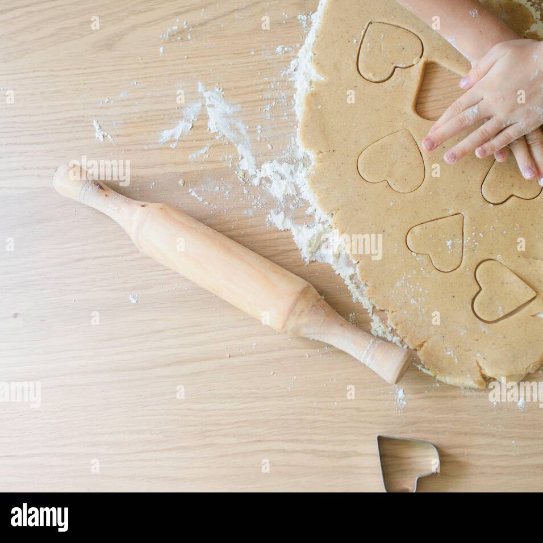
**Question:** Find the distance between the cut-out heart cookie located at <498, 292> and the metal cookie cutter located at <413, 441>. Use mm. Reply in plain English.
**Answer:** It's about 156 mm.

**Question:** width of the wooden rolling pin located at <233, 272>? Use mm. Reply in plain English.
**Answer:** Maybe 49 mm.

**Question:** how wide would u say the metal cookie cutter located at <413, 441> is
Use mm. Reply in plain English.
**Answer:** Around 57 mm across.

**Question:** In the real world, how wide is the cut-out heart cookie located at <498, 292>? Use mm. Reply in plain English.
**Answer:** About 53 mm, judging by the image.

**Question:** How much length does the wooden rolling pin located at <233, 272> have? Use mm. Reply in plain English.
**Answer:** Somewhere around 360 mm.

